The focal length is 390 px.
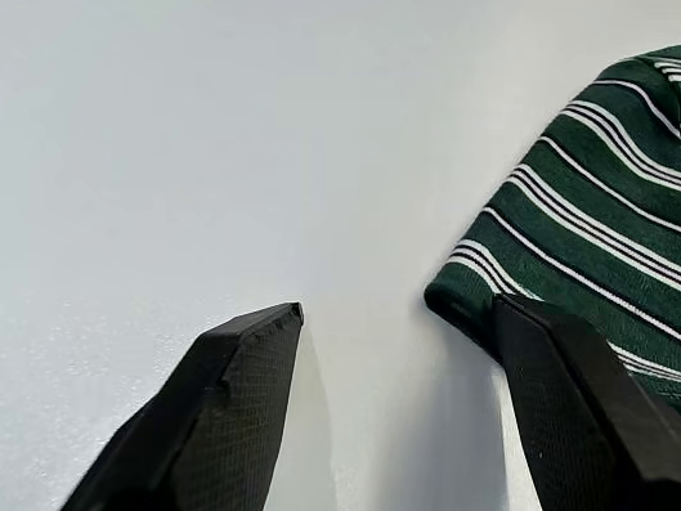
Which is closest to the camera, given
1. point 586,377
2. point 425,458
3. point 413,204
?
point 586,377

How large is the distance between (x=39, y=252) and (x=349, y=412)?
98 mm

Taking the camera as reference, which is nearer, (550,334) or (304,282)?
(550,334)

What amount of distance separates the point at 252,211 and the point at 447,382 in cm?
7.8

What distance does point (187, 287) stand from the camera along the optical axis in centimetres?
11.2

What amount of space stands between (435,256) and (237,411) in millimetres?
80

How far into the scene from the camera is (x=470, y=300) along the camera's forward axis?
103 mm

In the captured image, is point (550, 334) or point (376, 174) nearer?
point (550, 334)

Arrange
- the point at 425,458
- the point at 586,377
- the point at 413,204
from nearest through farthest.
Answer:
the point at 586,377 → the point at 425,458 → the point at 413,204

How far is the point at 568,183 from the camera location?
0.430ft

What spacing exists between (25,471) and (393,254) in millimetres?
105

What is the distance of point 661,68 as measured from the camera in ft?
0.534

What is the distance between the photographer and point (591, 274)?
0.113 m

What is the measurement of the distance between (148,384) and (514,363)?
0.087 metres

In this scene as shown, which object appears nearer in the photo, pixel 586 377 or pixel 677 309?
pixel 586 377

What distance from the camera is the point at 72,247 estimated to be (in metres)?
0.118

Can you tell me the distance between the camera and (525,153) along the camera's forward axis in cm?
14.8

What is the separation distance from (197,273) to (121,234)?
0.026 metres

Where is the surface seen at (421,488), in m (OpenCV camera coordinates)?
(0.019, 0.056, 0.087)

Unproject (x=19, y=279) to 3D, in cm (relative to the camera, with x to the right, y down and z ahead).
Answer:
(-8.6, 0.7, 11.3)

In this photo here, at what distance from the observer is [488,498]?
0.087m

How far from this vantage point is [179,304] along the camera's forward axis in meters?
0.110

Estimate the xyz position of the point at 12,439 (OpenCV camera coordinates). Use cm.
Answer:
(-7.5, 4.2, 9.1)
